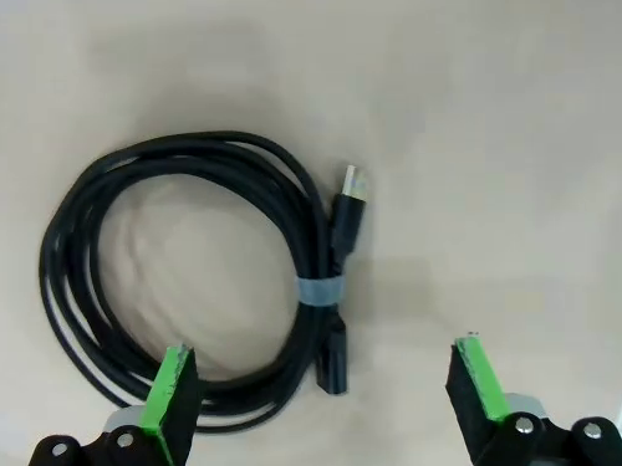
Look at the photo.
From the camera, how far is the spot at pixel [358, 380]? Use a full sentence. In this image, the depth of the spot at pixel [358, 380] is roughly 8.0 in.
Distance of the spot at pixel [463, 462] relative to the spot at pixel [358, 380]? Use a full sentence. The straight-line distance between the spot at pixel [358, 380] and the spot at pixel [463, 462] is 3.1 in.
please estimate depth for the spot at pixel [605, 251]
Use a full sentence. In this image, the depth of the spot at pixel [605, 251] is roughly 7.0 in.
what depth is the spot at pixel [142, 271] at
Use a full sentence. The range from the camera to the spot at pixel [142, 271] is 8.0 in.
